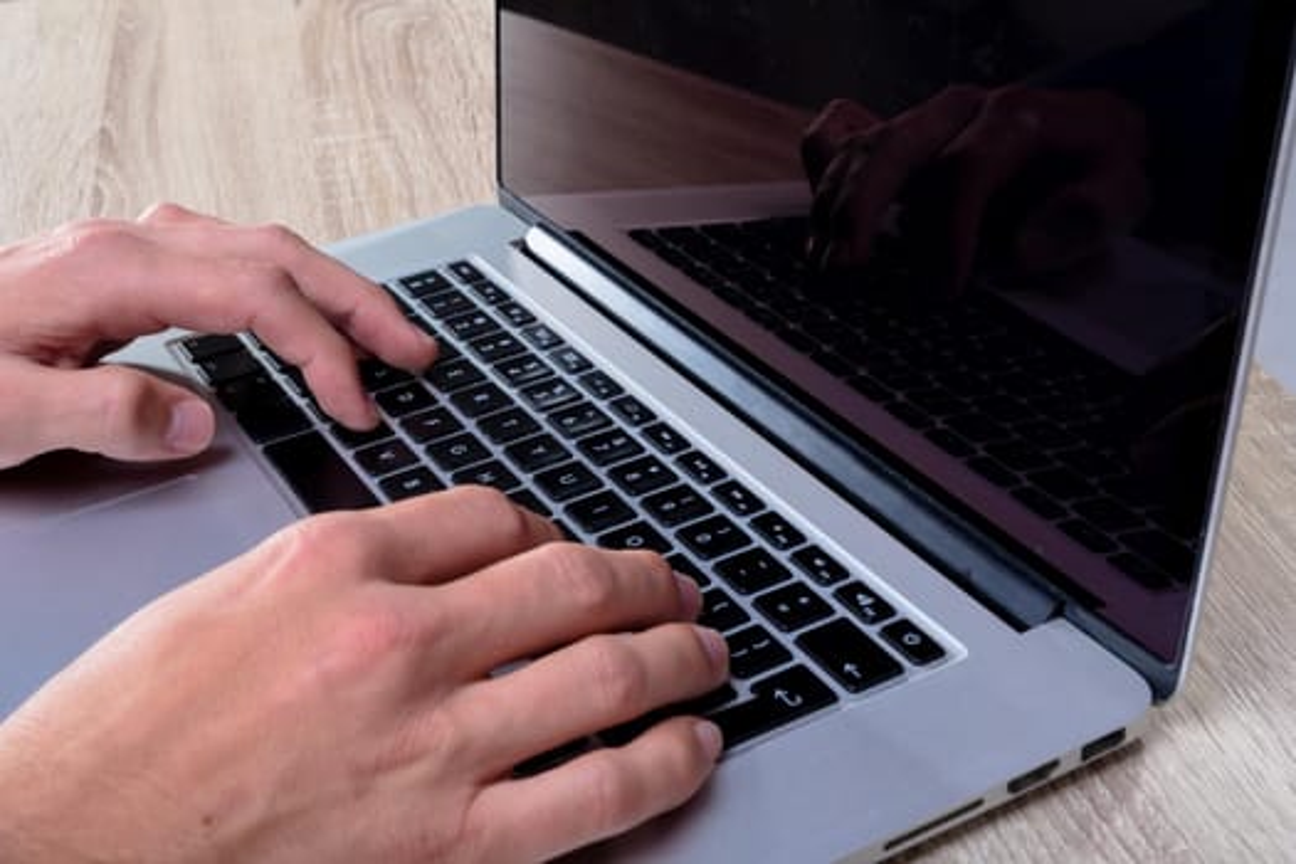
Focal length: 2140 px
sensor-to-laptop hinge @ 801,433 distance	65cm
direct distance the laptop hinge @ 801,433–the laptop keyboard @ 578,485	7cm
